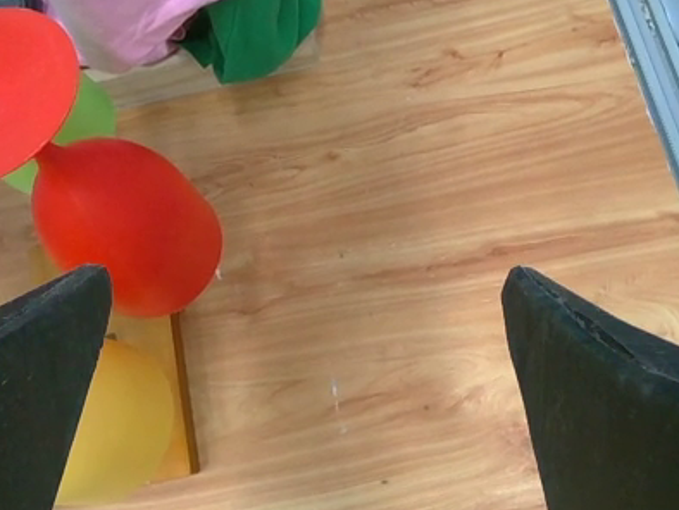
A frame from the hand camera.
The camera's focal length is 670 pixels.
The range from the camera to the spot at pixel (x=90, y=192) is 295 mm.
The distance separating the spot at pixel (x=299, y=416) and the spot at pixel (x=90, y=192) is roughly 288 mm.
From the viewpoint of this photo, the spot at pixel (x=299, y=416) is 527 mm away.
